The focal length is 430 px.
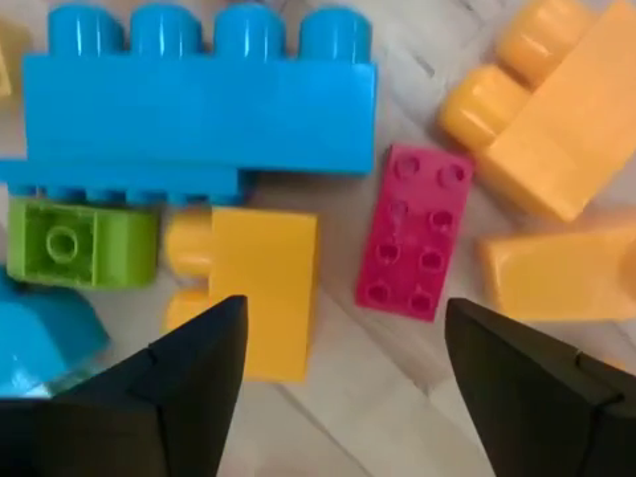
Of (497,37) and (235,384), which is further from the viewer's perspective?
(497,37)

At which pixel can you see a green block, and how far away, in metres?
[69,245], 0.175 metres

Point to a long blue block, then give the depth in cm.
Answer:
[202, 98], 15.0 cm

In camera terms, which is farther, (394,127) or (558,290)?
(394,127)

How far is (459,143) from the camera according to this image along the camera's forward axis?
6.88 inches

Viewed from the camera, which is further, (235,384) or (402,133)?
(402,133)

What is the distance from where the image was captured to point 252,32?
14.9 centimetres

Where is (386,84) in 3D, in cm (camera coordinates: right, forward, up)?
(2.7, 17.4, 6.2)

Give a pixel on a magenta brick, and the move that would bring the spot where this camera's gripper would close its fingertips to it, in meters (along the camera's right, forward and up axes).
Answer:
(414,232), offset (0.028, 0.052, 0.021)

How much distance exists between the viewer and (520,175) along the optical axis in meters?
0.146

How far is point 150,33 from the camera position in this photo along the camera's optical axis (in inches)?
5.89

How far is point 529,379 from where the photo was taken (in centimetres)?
7.3

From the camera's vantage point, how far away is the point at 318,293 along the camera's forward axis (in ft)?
0.613

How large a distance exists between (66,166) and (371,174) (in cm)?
11.7

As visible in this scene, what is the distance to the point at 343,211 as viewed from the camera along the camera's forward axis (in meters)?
0.182

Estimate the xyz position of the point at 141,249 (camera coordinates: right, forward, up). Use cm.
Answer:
(-7.4, 17.7, -0.5)

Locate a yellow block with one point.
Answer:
(252, 292)

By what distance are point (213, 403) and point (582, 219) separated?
0.465 ft

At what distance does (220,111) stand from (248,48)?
0.024 m

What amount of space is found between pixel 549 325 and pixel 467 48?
118mm

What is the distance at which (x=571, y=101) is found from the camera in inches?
5.54
